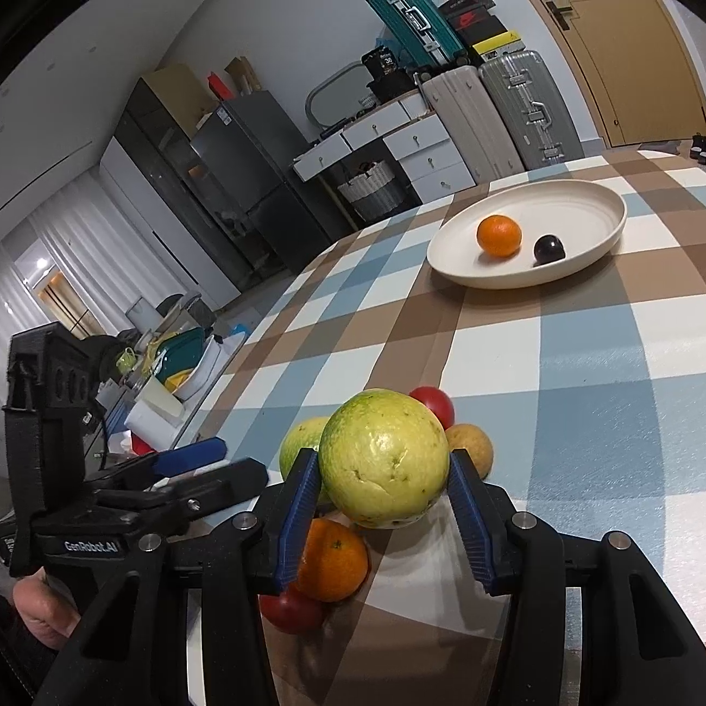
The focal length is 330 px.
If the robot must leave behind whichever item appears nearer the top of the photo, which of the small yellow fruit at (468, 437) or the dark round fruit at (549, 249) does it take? the small yellow fruit
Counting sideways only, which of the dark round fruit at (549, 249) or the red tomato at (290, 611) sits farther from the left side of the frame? the dark round fruit
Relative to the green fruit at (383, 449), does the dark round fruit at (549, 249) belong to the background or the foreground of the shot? the background
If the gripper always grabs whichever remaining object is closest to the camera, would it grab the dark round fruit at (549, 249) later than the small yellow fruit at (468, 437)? yes
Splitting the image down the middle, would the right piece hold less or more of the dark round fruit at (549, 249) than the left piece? more
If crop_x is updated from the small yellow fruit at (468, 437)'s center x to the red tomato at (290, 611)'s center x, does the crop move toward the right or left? left
